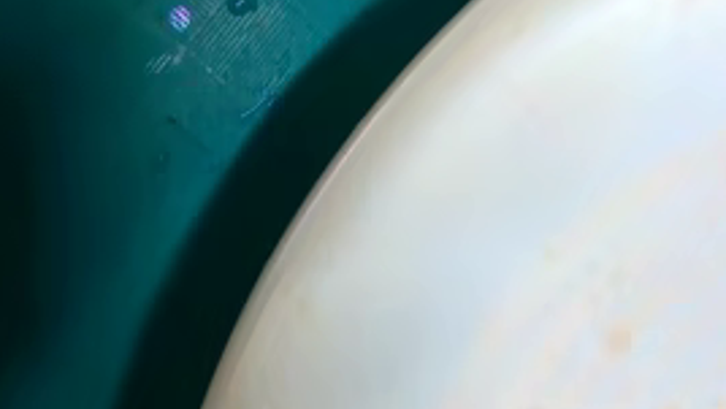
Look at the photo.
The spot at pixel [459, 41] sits 10.4 cm from the camera.
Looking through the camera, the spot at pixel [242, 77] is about 10.2 cm away.
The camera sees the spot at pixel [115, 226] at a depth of 9.9 cm.
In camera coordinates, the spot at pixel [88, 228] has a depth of 9.8 cm.
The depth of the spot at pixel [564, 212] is 11.1 cm.
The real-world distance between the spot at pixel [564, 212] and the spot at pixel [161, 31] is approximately 5.2 cm.
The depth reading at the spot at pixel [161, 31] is 9.7 cm.
